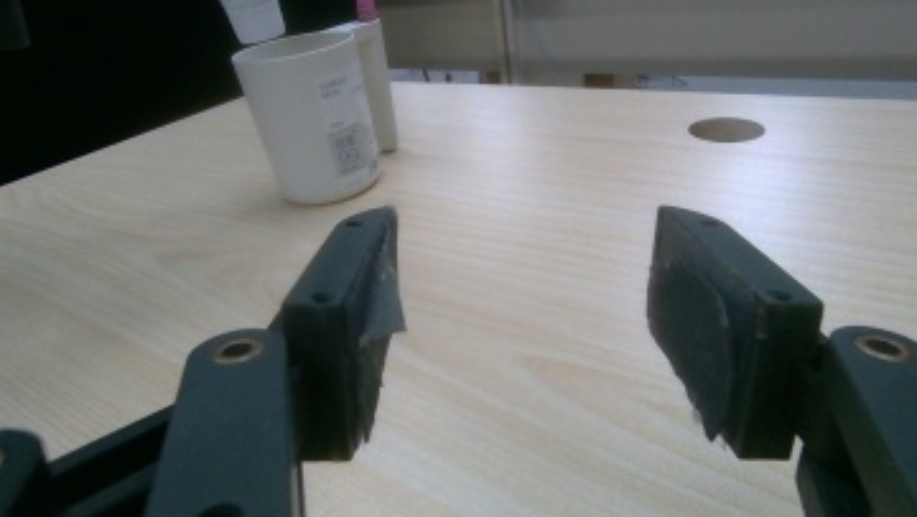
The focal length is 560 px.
I'm about to grab the cup at (x=299, y=72). How wide is it?
(1) 7 cm (2) 4 cm
1
how long the cup at (x=299, y=72) in real life
(1) 17 cm (2) 12 cm
2
How far into the scene is the cup at (x=299, y=72), counting from the camera?
(1) 49 cm (2) 32 cm
2
